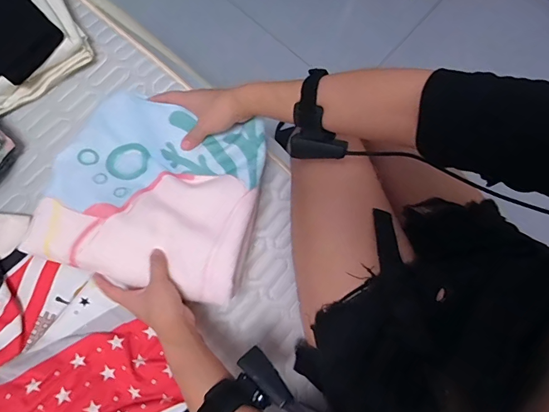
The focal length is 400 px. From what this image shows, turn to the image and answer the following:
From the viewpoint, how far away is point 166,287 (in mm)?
490

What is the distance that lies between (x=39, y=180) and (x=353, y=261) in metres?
0.51

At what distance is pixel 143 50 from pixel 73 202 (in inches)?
11.94

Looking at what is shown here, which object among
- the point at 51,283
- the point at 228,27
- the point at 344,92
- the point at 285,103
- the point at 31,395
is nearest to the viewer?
the point at 344,92

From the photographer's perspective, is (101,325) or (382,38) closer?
(101,325)

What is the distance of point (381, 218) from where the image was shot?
56.4 cm

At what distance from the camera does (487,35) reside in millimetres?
1412

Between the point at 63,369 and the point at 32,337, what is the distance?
6.7 centimetres

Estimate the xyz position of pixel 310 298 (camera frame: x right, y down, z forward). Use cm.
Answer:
(5.2, 13.2, 56.6)

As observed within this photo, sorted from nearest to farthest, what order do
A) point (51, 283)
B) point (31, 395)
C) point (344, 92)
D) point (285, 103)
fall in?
point (344, 92), point (285, 103), point (31, 395), point (51, 283)

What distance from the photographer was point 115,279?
540mm

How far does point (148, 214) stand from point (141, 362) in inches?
8.59

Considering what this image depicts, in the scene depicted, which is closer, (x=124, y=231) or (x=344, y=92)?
(x=344, y=92)

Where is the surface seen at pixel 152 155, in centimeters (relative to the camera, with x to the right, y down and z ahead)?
(-18.4, -7.6, 60.0)

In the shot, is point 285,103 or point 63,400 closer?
point 285,103

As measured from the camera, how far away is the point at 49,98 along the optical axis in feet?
2.22

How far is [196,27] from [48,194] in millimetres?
959

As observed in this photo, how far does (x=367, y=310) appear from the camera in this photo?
0.49 metres

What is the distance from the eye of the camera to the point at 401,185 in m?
0.60

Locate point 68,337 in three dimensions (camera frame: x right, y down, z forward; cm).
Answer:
(-29.8, 19.1, 57.6)

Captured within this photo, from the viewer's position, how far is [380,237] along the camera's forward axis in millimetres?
548

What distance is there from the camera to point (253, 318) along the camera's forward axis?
1.986 ft

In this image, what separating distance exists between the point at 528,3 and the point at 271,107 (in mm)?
1265
